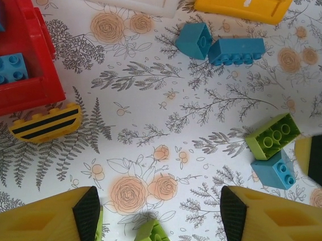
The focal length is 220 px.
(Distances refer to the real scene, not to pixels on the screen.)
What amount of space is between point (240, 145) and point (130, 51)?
7.08 inches

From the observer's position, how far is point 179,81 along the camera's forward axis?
0.899 ft

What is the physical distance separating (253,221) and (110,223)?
200mm

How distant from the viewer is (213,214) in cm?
26.1

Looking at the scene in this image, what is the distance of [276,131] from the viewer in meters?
0.277

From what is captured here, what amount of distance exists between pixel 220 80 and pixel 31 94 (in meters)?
0.218

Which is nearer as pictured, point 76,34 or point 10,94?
point 10,94

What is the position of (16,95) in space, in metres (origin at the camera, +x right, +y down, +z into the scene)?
(-0.127, -0.022, 0.190)

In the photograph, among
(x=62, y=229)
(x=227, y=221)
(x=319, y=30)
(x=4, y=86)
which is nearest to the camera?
(x=62, y=229)

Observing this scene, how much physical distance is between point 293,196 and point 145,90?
0.237m

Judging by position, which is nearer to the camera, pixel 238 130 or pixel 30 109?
pixel 30 109

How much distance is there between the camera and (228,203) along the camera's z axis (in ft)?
0.287

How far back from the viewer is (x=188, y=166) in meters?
0.261

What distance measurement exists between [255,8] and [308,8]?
14.1 centimetres

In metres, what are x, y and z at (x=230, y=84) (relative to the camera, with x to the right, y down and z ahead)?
(0.091, -0.047, 0.292)

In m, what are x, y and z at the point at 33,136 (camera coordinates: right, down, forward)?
(-0.114, 0.014, 0.195)

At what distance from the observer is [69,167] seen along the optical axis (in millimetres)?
228

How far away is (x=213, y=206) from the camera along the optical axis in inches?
10.34

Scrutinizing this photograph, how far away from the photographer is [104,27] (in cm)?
25.9

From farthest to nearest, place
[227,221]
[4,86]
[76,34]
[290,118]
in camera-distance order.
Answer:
[290,118]
[76,34]
[4,86]
[227,221]

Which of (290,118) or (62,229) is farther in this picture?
(290,118)

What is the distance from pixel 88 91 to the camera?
24.4 cm

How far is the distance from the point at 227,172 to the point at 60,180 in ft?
0.624
